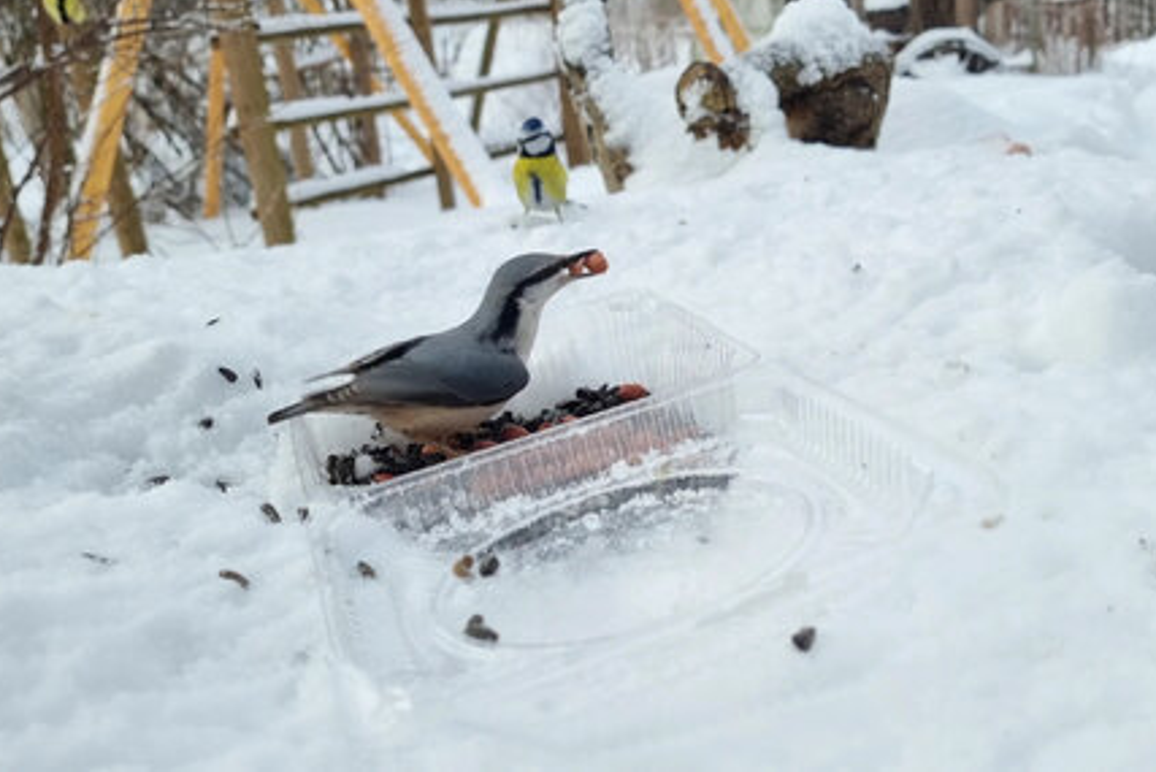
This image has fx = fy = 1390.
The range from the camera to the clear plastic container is 477 millimeters.
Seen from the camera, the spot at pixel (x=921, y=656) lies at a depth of 398 millimeters.
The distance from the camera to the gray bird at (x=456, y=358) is 495 millimeters.
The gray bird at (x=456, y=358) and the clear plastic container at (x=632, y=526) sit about 88 millimeters from each other.
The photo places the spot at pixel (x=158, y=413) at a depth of 551 millimeters.
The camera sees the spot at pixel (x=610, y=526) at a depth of 478 millimeters.
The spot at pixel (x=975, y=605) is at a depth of 410 millimeters.
